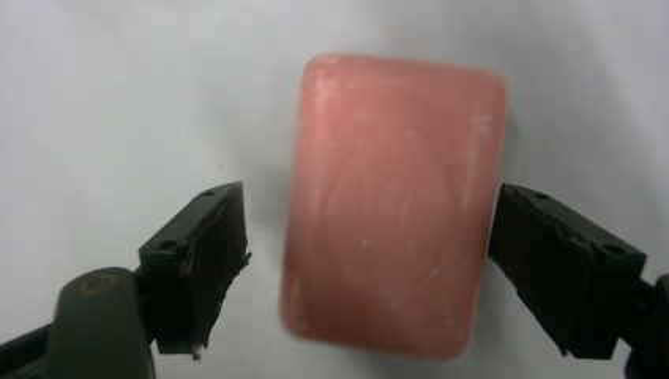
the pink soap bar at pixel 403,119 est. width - 5.1 cm
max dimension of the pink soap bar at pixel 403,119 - 7.6 cm
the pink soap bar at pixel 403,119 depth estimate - 8.5 cm
